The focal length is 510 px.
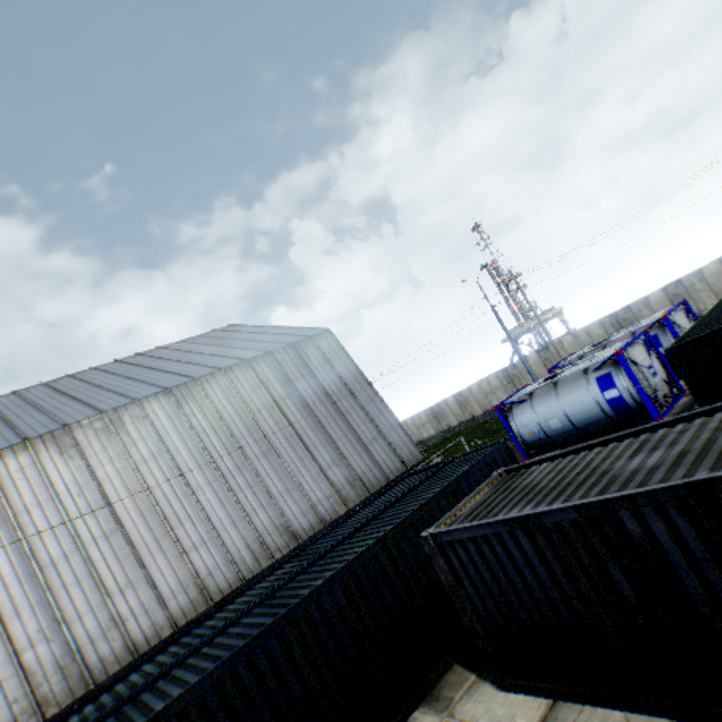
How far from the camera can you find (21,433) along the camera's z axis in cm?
2251

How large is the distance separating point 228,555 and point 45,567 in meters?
6.42

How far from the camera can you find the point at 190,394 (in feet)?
83.7

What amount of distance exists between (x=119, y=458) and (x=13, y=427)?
18.3 ft

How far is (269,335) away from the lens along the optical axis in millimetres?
33204

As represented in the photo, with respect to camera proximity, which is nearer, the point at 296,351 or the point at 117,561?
the point at 117,561

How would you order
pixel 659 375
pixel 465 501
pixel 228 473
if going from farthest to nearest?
1. pixel 228 473
2. pixel 659 375
3. pixel 465 501

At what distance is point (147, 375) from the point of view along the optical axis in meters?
29.1

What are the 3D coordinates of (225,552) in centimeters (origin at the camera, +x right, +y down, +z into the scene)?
(-564, 806, 2191)

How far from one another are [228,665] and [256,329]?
96.0 feet

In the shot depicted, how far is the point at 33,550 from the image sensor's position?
19.7 meters

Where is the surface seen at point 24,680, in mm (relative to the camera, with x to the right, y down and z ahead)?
(-10866, 10388, 17504)

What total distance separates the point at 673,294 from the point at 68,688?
119ft

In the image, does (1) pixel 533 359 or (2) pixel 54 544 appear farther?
(1) pixel 533 359

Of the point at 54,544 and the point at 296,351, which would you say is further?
the point at 296,351

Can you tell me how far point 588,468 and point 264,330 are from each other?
1160 inches

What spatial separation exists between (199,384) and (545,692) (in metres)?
21.3

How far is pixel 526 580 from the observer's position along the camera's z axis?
7.56m

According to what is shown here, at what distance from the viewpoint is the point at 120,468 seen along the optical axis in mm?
22397

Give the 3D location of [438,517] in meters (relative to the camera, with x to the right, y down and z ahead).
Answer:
(1.84, 3.67, 11.78)

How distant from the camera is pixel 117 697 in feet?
35.5

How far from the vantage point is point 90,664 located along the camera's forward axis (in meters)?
18.4

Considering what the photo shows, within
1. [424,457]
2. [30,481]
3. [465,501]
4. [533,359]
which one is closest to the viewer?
[465,501]
